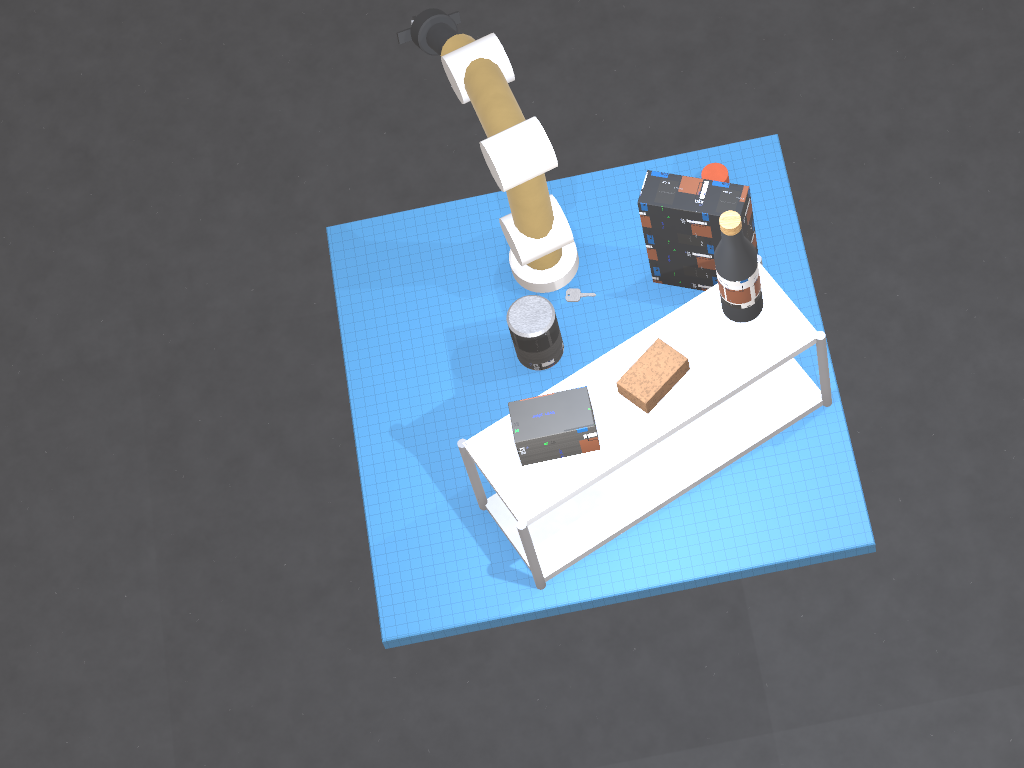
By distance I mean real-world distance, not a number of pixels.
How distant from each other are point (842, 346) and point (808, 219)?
0.277m

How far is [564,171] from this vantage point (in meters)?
5.255

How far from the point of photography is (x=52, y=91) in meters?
5.525

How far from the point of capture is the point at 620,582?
13.399ft

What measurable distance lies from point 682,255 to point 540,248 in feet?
0.710

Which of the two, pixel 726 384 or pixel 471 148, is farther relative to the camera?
pixel 471 148

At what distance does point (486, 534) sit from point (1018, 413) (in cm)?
117.9

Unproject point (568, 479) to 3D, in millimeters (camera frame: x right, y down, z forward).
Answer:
(80, 135, 3950)

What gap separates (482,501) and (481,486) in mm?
41

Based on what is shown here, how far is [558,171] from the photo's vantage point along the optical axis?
17.247ft

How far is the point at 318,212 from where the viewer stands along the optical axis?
5292mm

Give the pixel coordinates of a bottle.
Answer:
(737,271)

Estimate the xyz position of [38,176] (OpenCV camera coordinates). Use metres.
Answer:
(-0.920, -0.403, 5.429)

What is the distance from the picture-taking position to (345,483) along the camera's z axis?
5.000m

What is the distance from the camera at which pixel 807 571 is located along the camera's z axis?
15.696 ft

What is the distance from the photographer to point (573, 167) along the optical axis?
525.6 centimetres

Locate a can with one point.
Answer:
(535, 332)

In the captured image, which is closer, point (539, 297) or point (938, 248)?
point (539, 297)

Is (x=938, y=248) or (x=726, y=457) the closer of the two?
(x=726, y=457)
